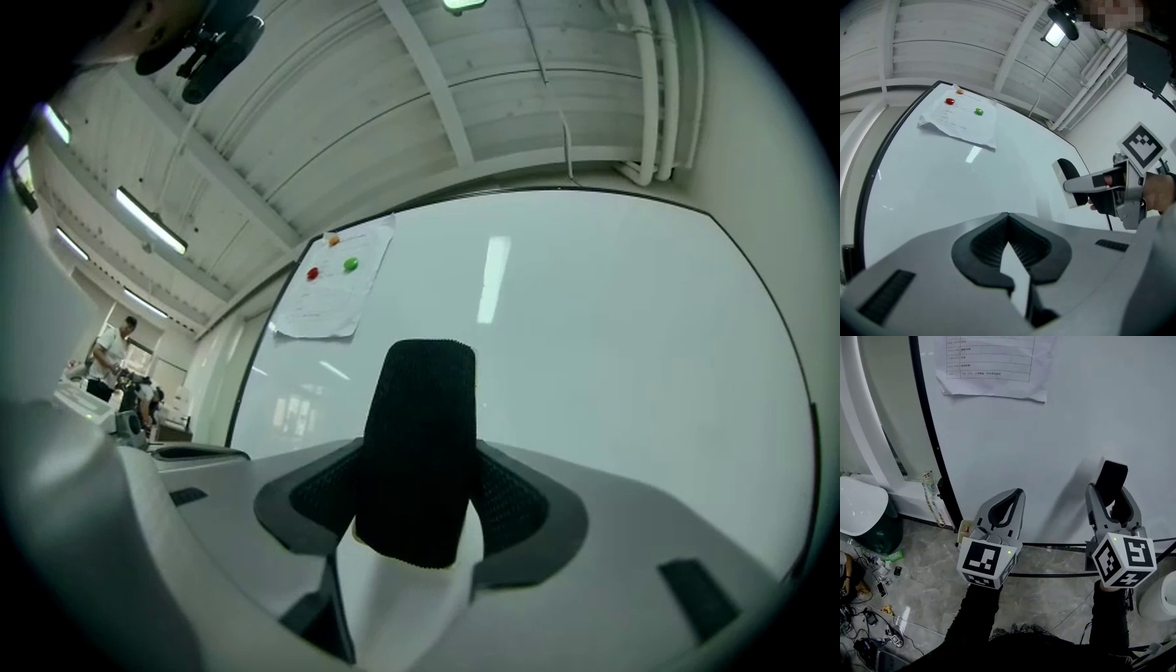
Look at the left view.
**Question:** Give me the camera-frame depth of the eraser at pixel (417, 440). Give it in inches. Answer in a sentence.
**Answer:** The depth of the eraser at pixel (417, 440) is 3.4 inches.

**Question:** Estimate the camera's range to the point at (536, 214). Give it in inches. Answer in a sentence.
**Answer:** The point at (536, 214) has a depth from the camera of 11.1 inches.

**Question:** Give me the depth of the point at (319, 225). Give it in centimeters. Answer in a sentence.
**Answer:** Seen from the camera, the point at (319, 225) lies at a depth of 157.4 centimeters.

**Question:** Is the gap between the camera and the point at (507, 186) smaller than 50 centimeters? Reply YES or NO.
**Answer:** NO.

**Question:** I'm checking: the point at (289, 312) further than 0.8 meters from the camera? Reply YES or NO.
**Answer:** NO.

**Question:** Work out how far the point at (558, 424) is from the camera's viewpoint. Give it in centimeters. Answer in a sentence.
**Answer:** The point at (558, 424) lies at roughly 14.6 centimeters from the camera.

